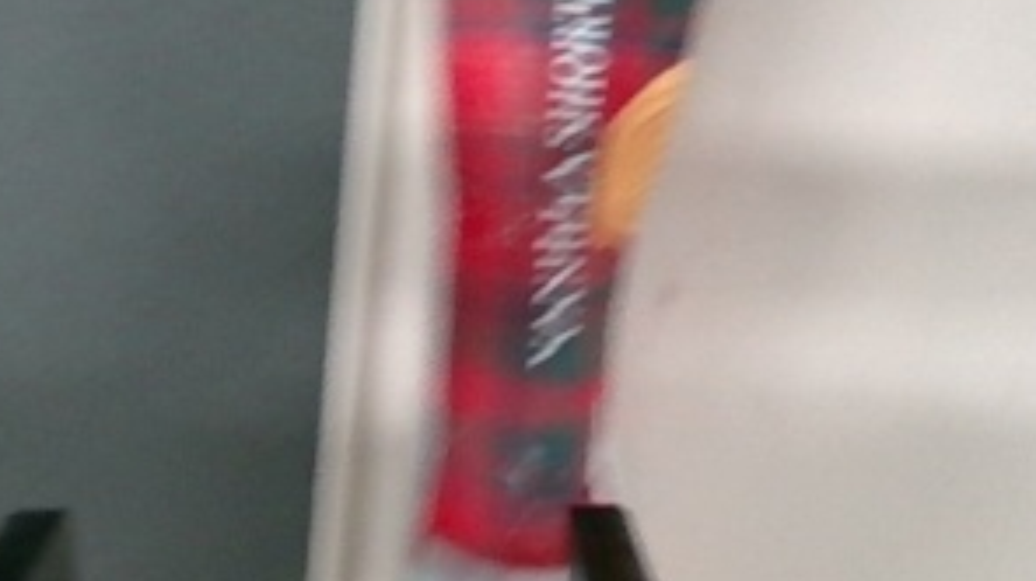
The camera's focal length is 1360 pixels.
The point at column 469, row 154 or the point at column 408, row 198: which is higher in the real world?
The point at column 469, row 154

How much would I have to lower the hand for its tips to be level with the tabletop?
10.8 centimeters

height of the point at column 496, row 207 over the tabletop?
9.5 centimeters

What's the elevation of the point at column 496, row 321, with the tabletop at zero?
9.5 centimeters

